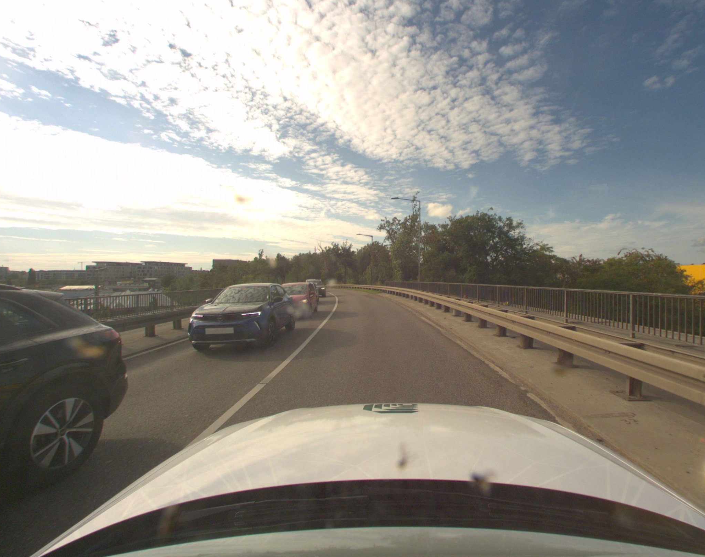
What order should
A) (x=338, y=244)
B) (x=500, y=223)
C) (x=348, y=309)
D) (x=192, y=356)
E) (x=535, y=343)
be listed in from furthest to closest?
(x=338, y=244), (x=500, y=223), (x=348, y=309), (x=192, y=356), (x=535, y=343)

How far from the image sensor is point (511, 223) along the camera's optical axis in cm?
3061

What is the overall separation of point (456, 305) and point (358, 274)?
6103 centimetres

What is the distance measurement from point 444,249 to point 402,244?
4.95m

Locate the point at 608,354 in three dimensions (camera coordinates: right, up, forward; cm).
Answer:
(286, -84, 345)

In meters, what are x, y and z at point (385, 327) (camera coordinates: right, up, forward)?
(1.00, -1.47, 9.95)

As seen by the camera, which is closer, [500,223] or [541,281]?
[541,281]

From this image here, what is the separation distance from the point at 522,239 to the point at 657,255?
17858 millimetres

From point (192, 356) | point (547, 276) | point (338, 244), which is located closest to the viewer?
point (192, 356)

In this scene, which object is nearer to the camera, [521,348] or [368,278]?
[521,348]

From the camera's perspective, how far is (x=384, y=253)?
44207mm

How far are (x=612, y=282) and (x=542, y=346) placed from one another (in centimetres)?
3070

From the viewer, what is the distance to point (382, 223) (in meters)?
43.9

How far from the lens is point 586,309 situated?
830 cm

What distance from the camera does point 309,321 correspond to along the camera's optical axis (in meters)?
12.5

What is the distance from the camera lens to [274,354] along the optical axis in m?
7.10

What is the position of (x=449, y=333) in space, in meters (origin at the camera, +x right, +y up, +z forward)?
(2.55, -1.41, 8.48)

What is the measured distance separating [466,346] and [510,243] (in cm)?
2634

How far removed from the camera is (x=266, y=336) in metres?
7.80

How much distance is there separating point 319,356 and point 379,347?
1351 mm

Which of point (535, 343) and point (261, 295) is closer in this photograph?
point (535, 343)

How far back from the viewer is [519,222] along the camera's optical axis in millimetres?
30291

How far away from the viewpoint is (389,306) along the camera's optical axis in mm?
17214
